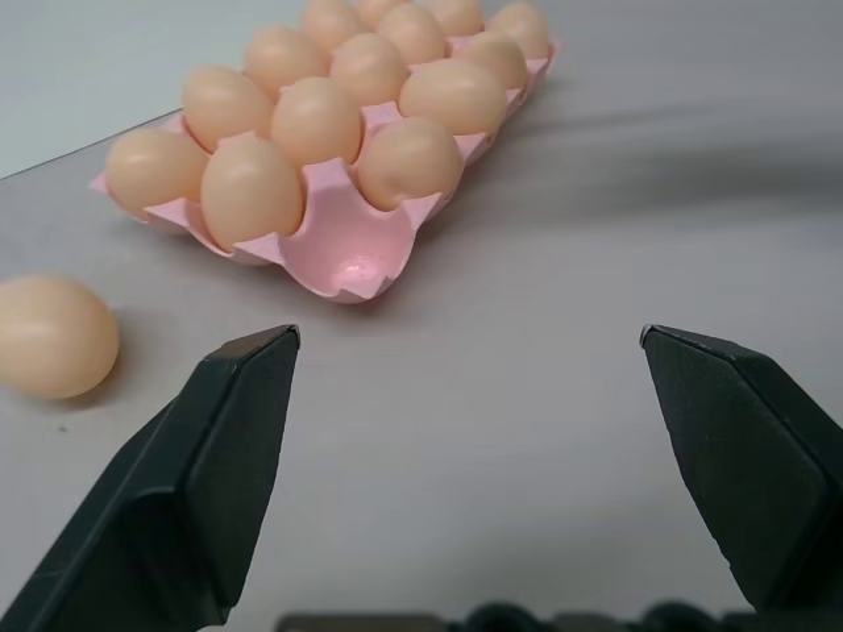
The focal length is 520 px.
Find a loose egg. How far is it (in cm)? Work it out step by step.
Location: (53, 335)
Endpoints: (60, 277), (60, 399)
Span in the image = 399 - 277 = 122 px
True span: about 4.1 cm
Depth = focal length * true span / span in the image = 520 * 4.1 / 122 = 17.5 cm
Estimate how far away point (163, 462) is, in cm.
6.0
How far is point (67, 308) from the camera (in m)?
0.167
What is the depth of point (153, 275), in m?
0.218
